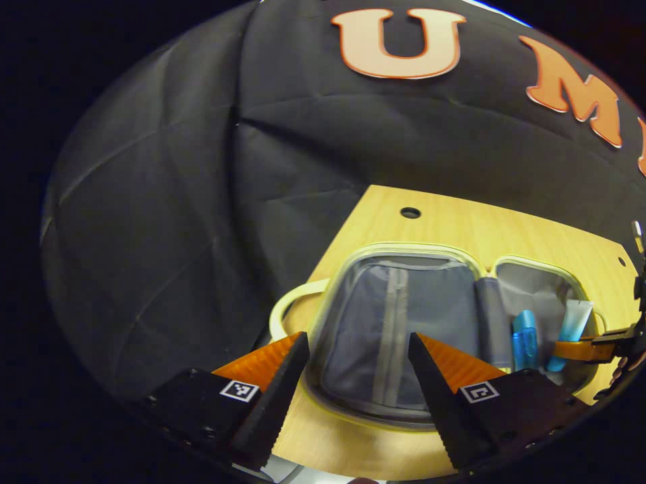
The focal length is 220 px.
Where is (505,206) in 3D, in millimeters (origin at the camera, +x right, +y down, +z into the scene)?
(565, -135, 491)

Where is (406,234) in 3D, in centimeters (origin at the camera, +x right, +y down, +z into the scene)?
(20.6, -2.1, 50.7)

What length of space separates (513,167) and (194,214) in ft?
3.279

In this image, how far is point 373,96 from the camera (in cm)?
42.3

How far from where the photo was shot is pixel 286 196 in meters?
0.795

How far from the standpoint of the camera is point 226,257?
804 mm

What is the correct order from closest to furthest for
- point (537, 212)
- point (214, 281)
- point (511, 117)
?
point (511, 117), point (537, 212), point (214, 281)

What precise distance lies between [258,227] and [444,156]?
74.1cm

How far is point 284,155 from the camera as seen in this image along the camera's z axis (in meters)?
0.673

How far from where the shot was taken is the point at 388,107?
1.423 ft

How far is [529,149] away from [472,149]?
181 mm

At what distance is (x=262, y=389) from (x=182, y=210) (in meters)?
0.709

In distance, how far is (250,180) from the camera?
29.64 inches

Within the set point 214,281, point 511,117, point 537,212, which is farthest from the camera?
point 214,281

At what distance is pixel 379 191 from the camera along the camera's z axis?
0.649m

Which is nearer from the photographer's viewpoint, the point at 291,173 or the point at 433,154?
the point at 433,154

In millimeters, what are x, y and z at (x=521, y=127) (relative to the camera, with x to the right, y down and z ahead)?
(476, -346, 287)

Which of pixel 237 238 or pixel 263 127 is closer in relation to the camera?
pixel 263 127

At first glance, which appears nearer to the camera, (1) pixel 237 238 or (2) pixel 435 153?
(2) pixel 435 153

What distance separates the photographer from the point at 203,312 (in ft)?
2.391

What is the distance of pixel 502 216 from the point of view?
51.9cm

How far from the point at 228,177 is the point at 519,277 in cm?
91.1

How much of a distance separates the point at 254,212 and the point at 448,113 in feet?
2.534
